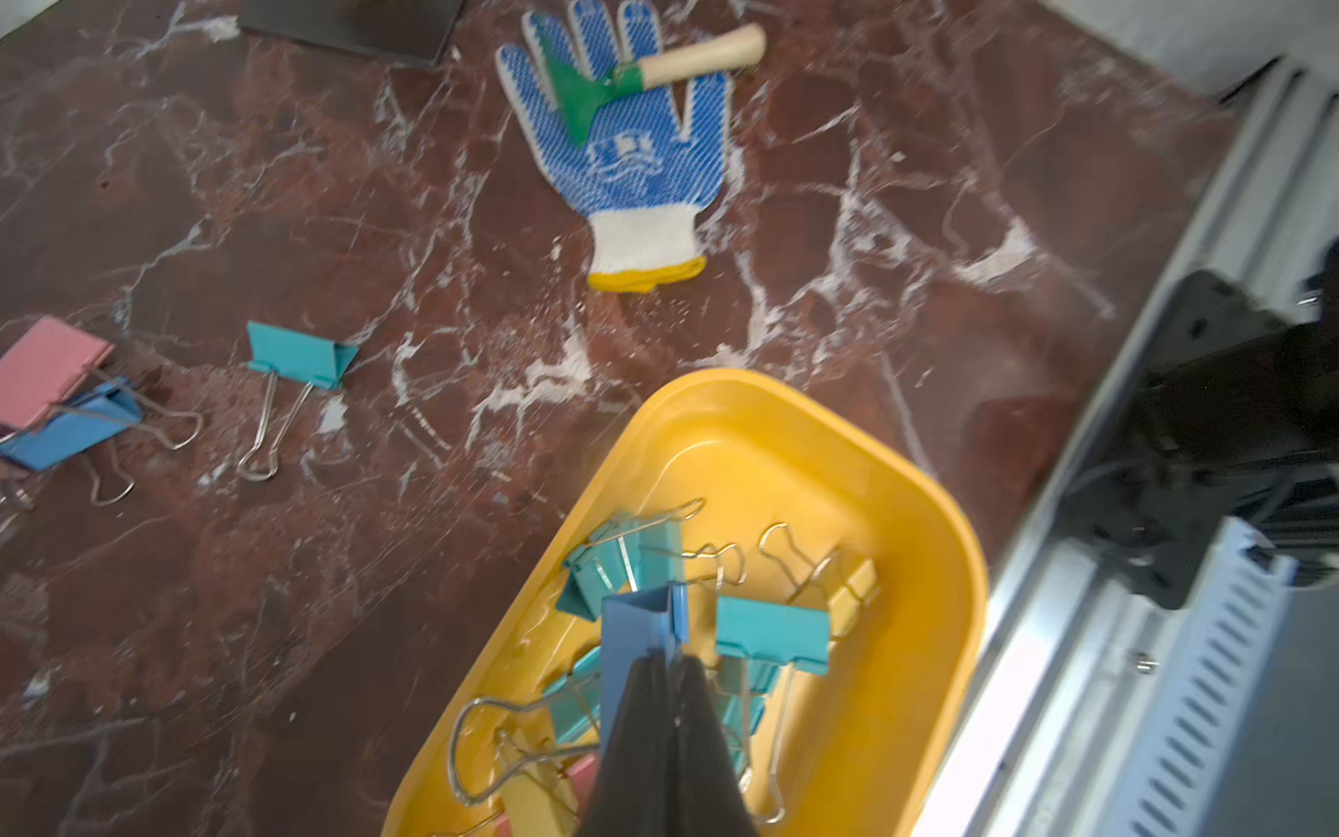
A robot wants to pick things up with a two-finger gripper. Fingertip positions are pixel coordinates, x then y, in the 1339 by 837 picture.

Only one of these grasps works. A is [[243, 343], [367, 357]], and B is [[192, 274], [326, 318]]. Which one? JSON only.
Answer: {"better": "A", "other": "misses"}

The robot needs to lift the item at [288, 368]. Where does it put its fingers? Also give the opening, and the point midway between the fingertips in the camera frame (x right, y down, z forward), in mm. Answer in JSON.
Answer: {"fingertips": [[240, 326], [377, 375]], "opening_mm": 87, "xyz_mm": [-207, -35, 271]}

